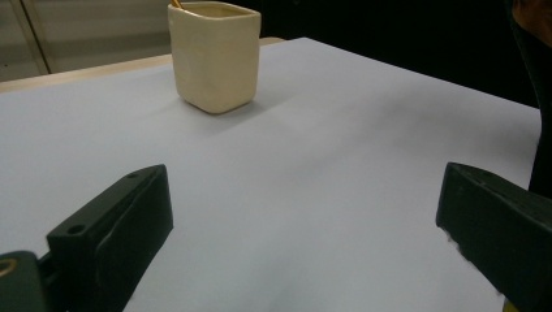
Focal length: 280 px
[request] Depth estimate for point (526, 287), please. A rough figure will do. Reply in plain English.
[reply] About 61 mm.
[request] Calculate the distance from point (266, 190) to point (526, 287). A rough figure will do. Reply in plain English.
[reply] About 197 mm, straight-line.
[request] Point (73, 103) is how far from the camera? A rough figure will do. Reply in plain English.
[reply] The camera is 331 mm from point (73, 103).
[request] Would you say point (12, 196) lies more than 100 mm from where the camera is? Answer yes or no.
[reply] Yes
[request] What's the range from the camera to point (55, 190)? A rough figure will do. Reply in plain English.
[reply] The camera is 222 mm from point (55, 190).
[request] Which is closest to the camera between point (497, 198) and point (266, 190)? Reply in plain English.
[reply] It's point (497, 198).
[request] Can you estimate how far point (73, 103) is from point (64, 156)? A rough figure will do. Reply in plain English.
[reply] 109 mm or so.
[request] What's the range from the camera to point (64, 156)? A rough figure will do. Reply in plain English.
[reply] Approximately 255 mm.
